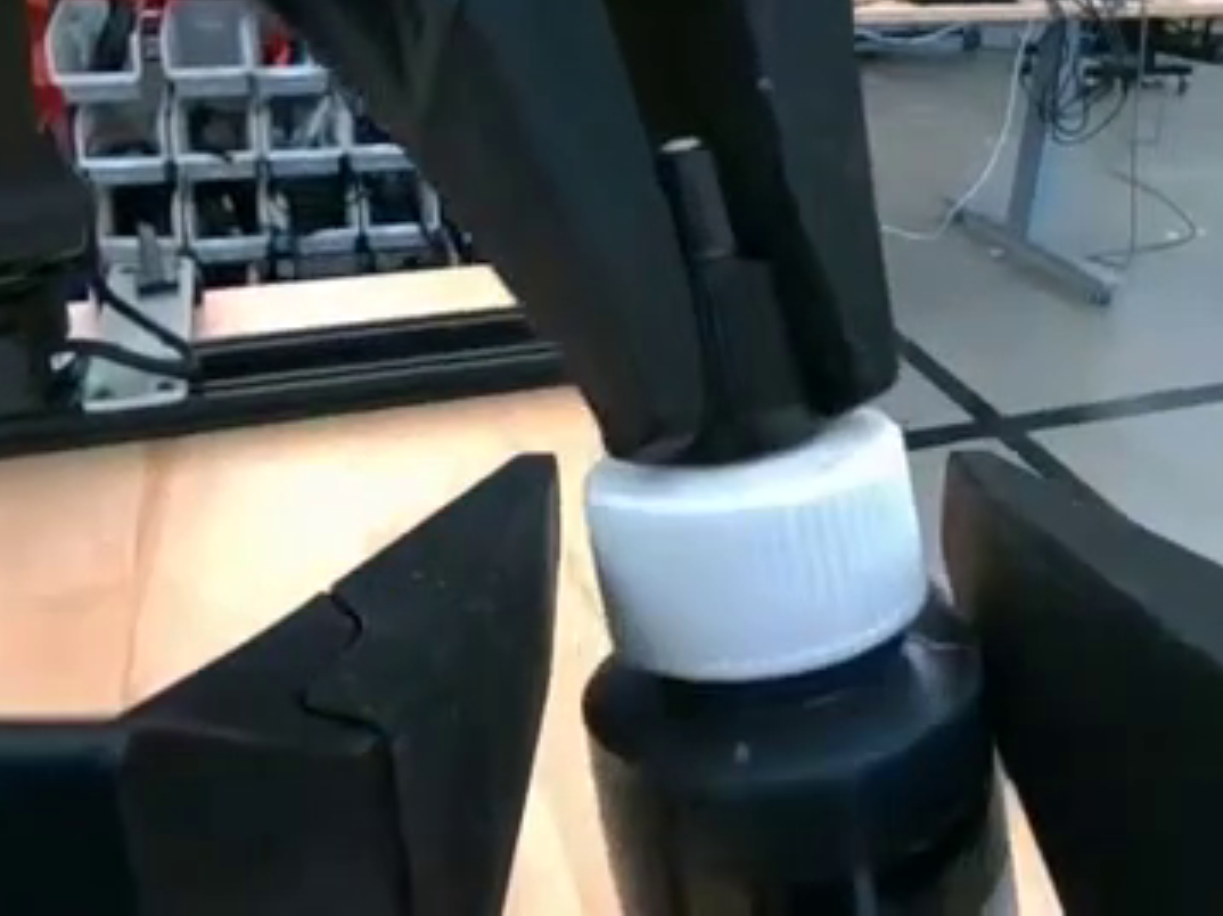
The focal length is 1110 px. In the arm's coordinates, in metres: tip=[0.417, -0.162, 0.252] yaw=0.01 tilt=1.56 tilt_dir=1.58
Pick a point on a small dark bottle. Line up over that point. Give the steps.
Small dark bottle: pixel (746, 678)
Spot straight below the gripper: (747, 493)
Gap right in the image ≈ -0.002 m
Gap up in the image ≈ -0.029 m
Image right, in the arm's axes = (cos(yaw), sin(yaw)) = (cos(0.01), sin(0.01)) = (1.000, 0.010)
Image up, in the arm's axes = (-sin(yaw), cos(yaw)) = (-0.010, 1.000)
Move = gap right × image right + gap up × image up = -0.002 × (1.000, 0.010) + (-0.029) × (-0.010, 1.000) = (-0.002, -0.029) m
Target = tip + move = (0.417, -0.162) + (-0.002, -0.029) = (0.415, -0.191) m
Distance to move = √((-0.002)² + (-0.029)²) = 0.029 m
Lined up before the move (within 0.02 m)? 0.029 ≥ 0.02, so no
